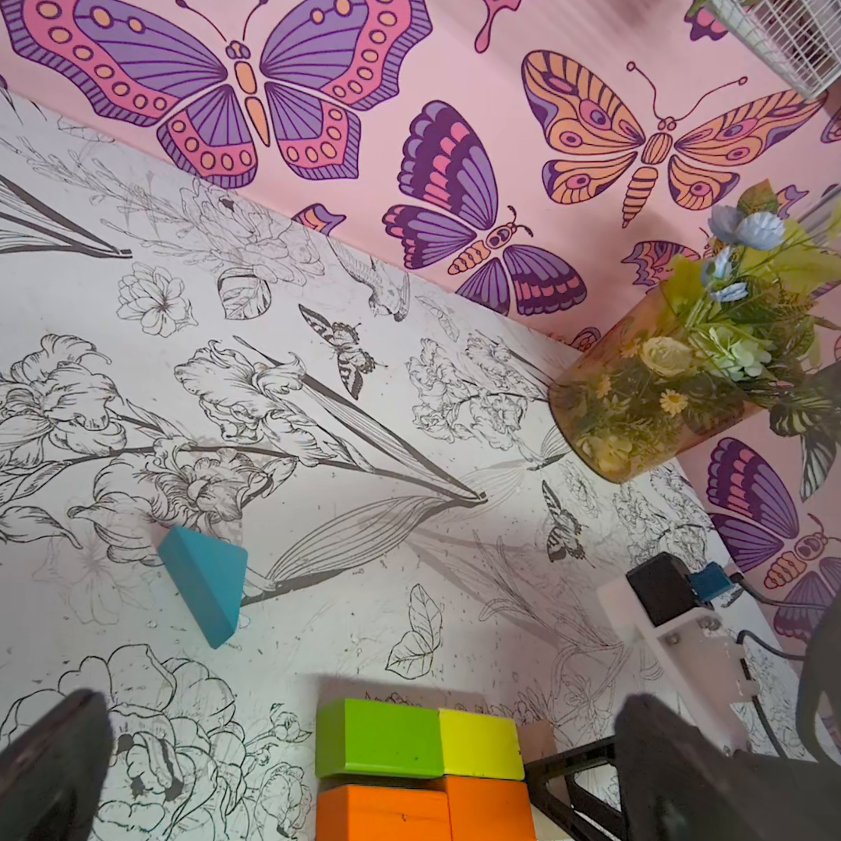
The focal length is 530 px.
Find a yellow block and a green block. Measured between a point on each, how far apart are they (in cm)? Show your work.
Yellow block: pixel (482, 748), depth ≈ 29.4 cm
Green block: pixel (378, 738), depth ≈ 26.3 cm
Gap across the image ≈ 6.3 cm
Depth gap = 29.4 - 26.3 = 3.1 cm
Straight-line distance = sqrt(gap across the image^2 + depth gap^2) = sqrt(6.3^2 + 3.1^2) = 7.0 cm
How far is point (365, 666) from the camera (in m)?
0.316
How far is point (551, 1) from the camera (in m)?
0.461
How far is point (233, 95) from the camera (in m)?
0.468
